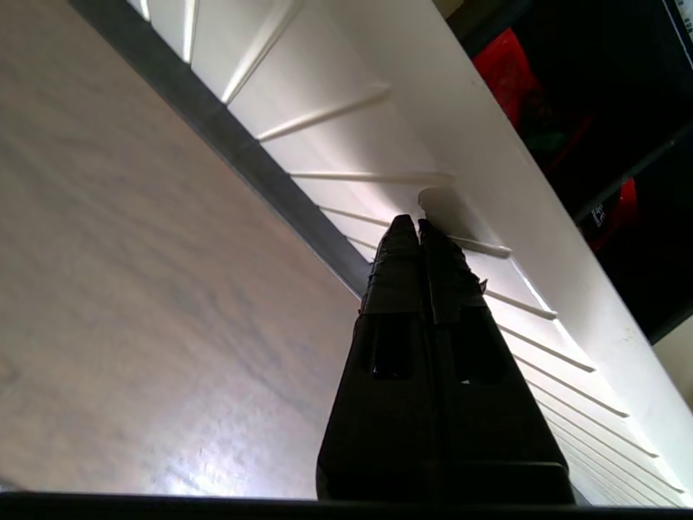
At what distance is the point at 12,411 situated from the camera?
1.474 feet

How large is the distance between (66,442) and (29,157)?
27.5cm

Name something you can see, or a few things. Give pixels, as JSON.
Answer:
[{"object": "dark bar handle", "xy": [233, 144]}, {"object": "box", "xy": [631, 144]}]

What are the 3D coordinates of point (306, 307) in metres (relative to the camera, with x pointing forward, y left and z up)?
(0.532, 0.045, -0.054)

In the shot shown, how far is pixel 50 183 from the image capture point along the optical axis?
1.414 feet

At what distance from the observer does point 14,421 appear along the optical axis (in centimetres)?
45.1

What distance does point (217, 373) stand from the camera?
1.676ft

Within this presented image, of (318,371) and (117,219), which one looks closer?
(117,219)

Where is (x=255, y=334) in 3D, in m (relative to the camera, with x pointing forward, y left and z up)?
(0.518, 0.100, -0.082)

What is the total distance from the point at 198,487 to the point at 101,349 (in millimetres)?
188

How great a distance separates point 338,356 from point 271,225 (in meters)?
0.175

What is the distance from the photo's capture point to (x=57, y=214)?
43.7cm

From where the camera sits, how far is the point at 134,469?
49.4cm

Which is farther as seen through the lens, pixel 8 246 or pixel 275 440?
pixel 275 440

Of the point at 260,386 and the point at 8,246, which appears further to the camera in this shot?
the point at 260,386

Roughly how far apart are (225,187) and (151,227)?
3.20 inches

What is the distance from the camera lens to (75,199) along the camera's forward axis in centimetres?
44.0

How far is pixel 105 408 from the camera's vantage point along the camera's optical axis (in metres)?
0.477
